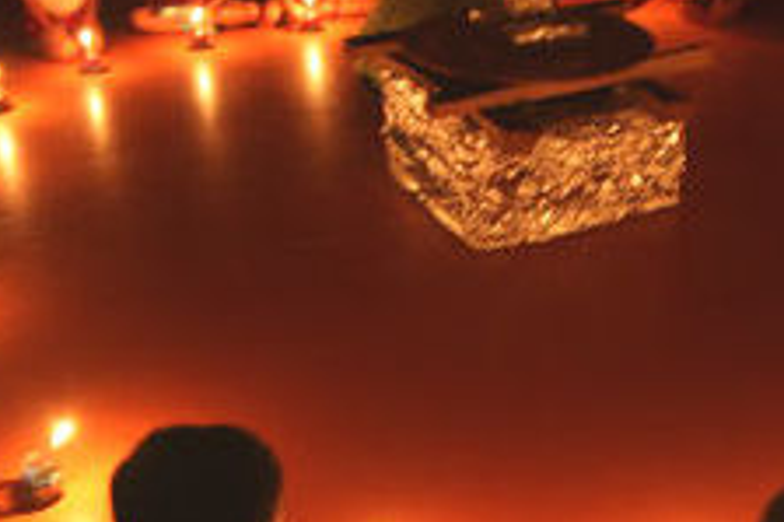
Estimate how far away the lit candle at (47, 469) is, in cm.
316.2
